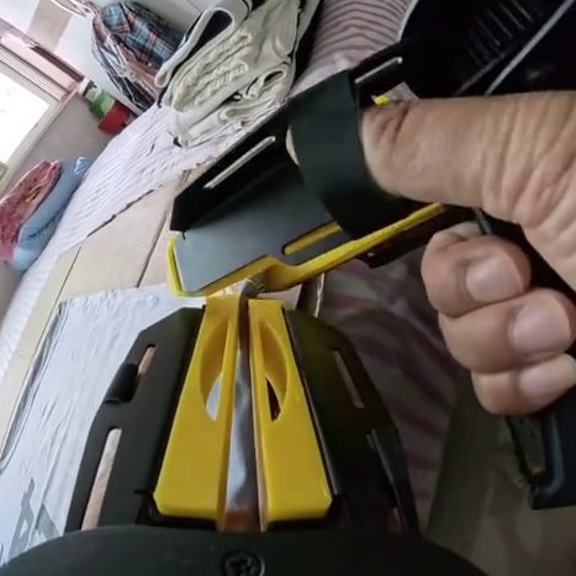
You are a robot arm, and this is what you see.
How far away from the viewer does the spot at x=56, y=487 sit? Answer: 15.6 inches
the spot at x=52, y=347 or the spot at x=27, y=290 nearer to camera Answer: the spot at x=52, y=347
How far away does the spot at x=137, y=179 sit from the point where this was shot? Answer: 38.6 inches
In this photo, does the spot at x=156, y=190 lie less than 60 inches from the point the shot was taken from? Answer: yes
How far away from the viewer does the spot at x=37, y=384 sit? Answer: 26.3 inches
camera to the spot at x=82, y=300 distance pls Answer: 27.5 inches
